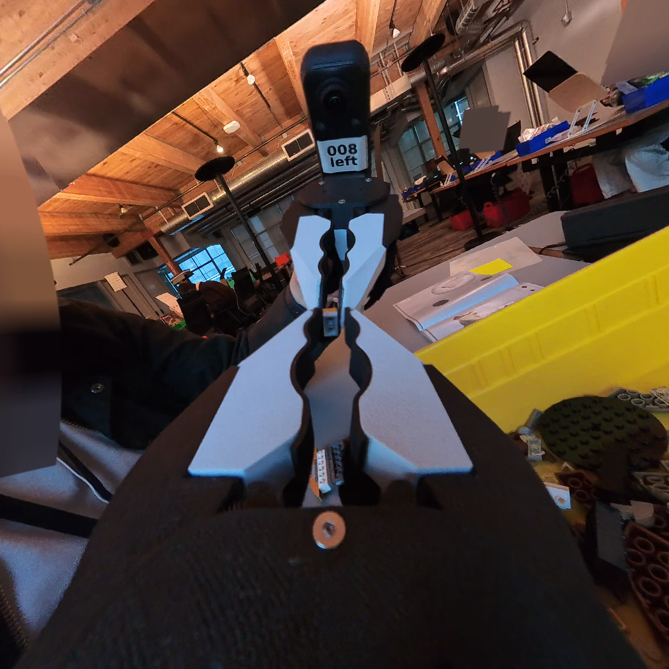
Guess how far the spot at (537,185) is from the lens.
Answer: Roughly 403.9 cm from the viewpoint.
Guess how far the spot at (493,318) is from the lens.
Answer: Roughly 21.0 cm from the viewpoint.
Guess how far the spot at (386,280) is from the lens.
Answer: Roughly 22.5 cm from the viewpoint.
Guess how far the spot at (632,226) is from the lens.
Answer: Roughly 40.6 cm from the viewpoint.
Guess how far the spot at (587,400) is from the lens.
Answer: Roughly 21.2 cm from the viewpoint.
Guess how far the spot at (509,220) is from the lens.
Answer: Roughly 314.2 cm from the viewpoint.
